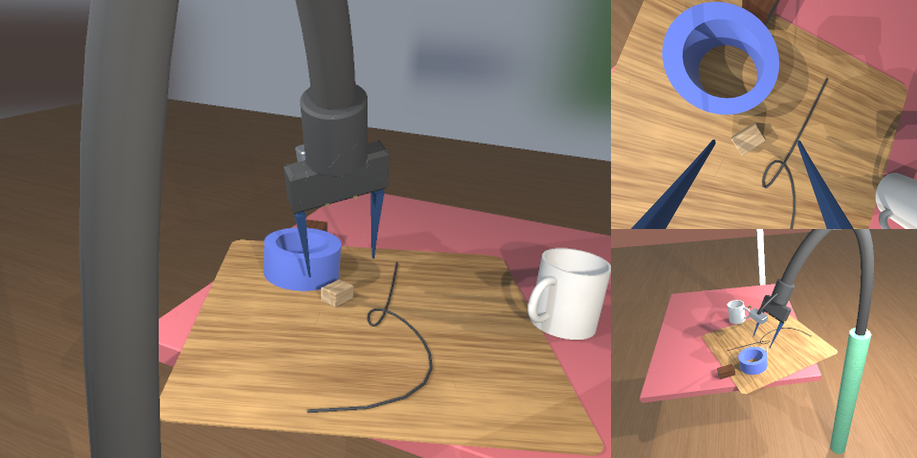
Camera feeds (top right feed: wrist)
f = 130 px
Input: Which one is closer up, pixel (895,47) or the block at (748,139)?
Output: the block at (748,139)
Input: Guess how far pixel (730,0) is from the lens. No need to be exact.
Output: around 7 in
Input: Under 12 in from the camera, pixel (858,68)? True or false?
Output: true
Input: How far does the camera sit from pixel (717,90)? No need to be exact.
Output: around 7 in
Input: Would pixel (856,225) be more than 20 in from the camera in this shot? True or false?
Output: false
